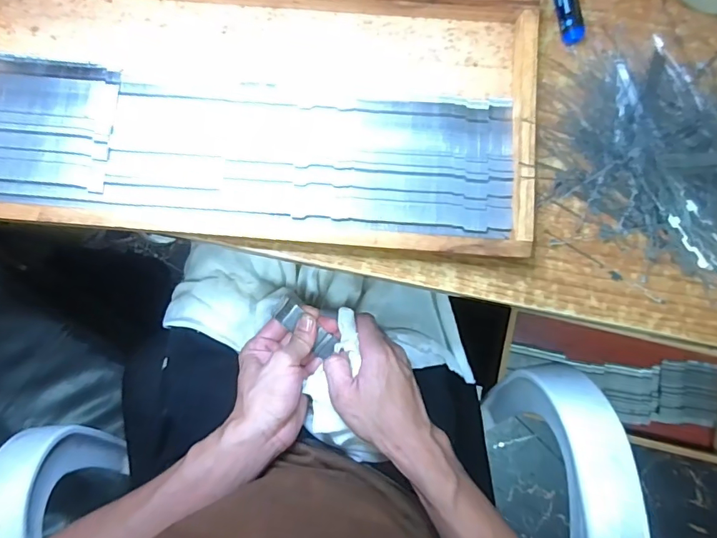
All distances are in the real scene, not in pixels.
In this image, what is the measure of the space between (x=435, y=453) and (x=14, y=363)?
632 millimetres

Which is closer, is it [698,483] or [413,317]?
[413,317]

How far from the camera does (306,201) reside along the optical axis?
0.33 meters

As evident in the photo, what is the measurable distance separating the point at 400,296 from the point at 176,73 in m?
0.33

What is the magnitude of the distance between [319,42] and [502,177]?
0.18m

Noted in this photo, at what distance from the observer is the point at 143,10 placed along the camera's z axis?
1.101 ft

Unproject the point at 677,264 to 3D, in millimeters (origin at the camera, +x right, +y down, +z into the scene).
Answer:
(237, -5, 363)

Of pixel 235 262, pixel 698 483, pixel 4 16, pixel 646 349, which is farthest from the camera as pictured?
pixel 698 483

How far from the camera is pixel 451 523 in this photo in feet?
1.29

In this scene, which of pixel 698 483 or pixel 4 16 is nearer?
pixel 4 16

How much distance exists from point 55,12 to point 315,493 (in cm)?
45.3

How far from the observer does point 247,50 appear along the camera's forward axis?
336mm

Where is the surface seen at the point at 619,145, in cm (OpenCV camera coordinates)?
(19.4, -9.4, 35.5)

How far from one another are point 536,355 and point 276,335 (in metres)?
0.61

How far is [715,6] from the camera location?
37.2 cm

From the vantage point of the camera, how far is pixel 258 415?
40.0 cm

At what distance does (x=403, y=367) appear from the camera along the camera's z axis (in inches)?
17.40

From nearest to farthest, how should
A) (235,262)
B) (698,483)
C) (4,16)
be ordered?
1. (4,16)
2. (235,262)
3. (698,483)

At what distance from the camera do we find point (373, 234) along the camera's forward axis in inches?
12.82

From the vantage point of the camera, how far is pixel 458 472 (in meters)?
0.41

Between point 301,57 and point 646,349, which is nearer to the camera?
point 301,57

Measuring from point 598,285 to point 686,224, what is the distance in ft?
0.26

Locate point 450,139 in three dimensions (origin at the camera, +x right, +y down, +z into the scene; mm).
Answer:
(69, -99, 346)
